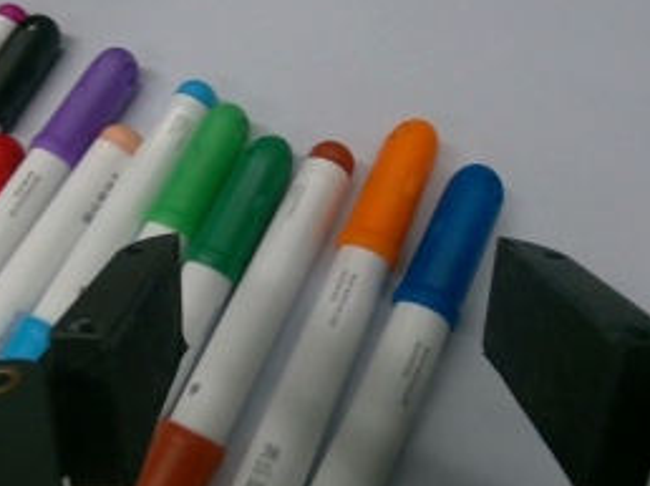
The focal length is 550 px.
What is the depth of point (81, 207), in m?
0.165
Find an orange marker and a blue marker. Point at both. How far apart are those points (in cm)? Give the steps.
Orange marker: at (353, 280), depth: about 14.3 cm
Blue marker: at (424, 295), depth: about 13.8 cm
Gap in the image plane: about 1.7 cm
Depth gap = 14.3 - 13.8 = 0.5 cm
Distance = sqrt(gap in the image plane^2 + depth gap^2) = sqrt(1.7^2 + 0.5^2) = 1.8 cm
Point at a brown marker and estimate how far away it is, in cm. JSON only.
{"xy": [245, 346], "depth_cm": 14.0}
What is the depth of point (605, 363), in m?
0.068
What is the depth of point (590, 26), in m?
0.188
